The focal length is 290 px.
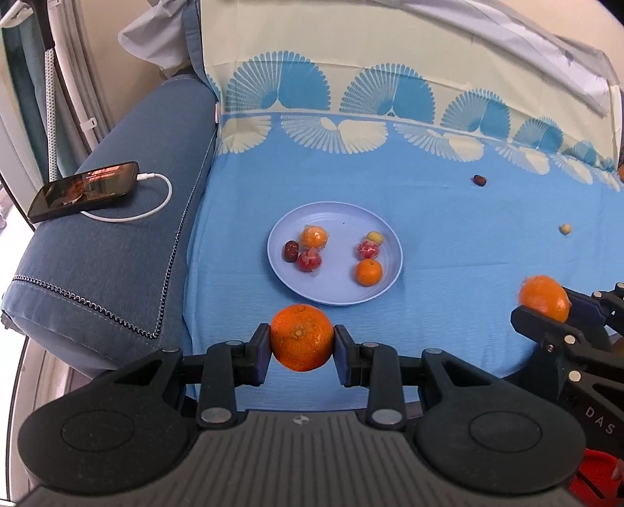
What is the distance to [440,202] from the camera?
52.9 cm

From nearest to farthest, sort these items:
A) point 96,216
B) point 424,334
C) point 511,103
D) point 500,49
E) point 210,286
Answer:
point 96,216 → point 424,334 → point 210,286 → point 500,49 → point 511,103

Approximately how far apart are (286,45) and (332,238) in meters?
0.506

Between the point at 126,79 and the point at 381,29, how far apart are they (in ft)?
2.704

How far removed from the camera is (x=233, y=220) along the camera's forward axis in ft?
1.587

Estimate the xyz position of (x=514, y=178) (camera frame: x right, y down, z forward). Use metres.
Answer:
(0.566, -0.221, 0.604)

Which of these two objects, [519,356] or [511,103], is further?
[511,103]

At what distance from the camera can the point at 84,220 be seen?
10.42 inches

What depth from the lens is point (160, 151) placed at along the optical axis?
15.68 inches

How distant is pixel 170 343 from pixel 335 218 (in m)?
0.325

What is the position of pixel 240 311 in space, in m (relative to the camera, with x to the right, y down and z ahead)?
(-0.085, 0.067, 0.378)

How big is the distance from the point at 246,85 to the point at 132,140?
35.7 centimetres

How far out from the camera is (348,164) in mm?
602

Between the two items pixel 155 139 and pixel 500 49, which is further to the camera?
pixel 500 49

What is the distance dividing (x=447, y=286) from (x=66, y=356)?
53.0 centimetres

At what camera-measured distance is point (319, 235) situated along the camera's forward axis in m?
0.424

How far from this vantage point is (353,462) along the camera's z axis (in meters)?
0.048

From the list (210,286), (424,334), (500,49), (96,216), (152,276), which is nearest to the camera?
(96,216)

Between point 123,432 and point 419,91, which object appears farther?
point 419,91

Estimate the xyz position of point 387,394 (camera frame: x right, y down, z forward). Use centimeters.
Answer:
(2.3, 3.6, 7.0)

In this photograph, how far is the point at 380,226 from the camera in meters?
0.459

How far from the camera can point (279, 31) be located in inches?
21.25

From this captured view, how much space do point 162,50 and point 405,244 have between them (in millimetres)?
745
